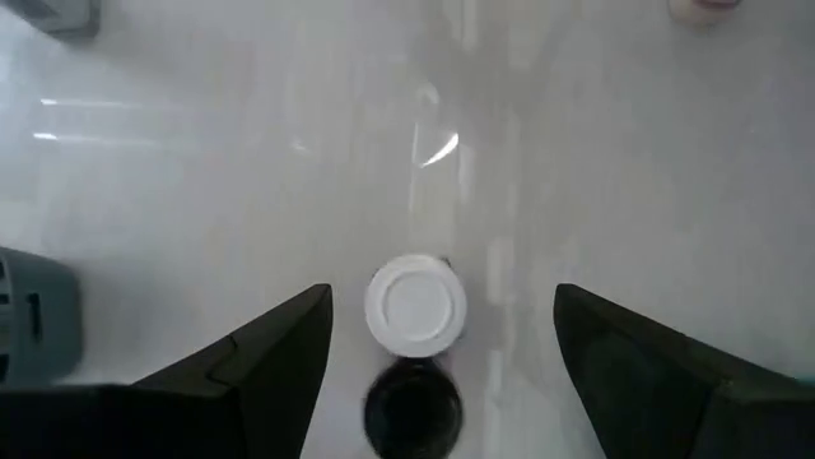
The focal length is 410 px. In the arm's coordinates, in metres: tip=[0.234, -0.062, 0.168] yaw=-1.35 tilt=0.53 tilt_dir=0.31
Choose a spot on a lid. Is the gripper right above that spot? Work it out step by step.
Lid: pixel (414, 298)
Where the gripper would land: (443, 305)
Gap right in the image ~ -0.013 m
Gap up in the image ~ 0.003 m
Image right, in the arm's axes = (cos(yaw), sin(yaw)) = (cos(-1.35), sin(-1.35)) = (0.219, -0.976)
Image up, in the arm's axes = (-sin(yaw), cos(yaw)) = (0.976, 0.219)
Move = gap right * image right + gap up * image up = -0.013 * (0.219, -0.976) + 0.003 * (0.976, 0.219) = (0.000, 0.013) m
Target = tip + move = (0.234, -0.062) + (0.000, 0.013) = (0.234, -0.049) m
Distance to move = sqrt(0.000**2 + 0.013**2) = 0.013 m
Lined up (within 0.02 m)? 0.013 < 0.02, so yes
